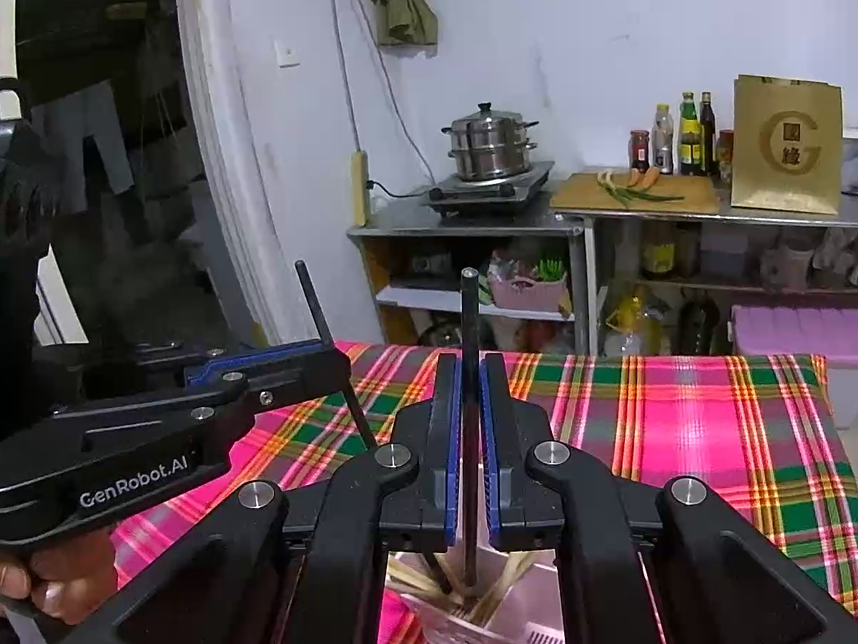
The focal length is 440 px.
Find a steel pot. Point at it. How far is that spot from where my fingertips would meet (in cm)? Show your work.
Where the fingertips would meet: at (469, 378), depth ~ 12.9 cm
Steel pot: at (490, 139), depth ~ 125.5 cm
Forward = object depth - fingertip depth = 125.5 - 12.9 = 112.6 cm
Right of the fingertips ~ 7.0 cm
Down from the fingertips ~ -37.8 cm
Distance = sqrt(forward**2 + right**2 + down**2) = sqrt(112.6**2 + 7.0**2 + (-37.8)**2) = 119.0 cm
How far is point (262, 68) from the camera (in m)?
1.04
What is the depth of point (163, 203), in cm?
259.7
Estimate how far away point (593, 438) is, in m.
0.43
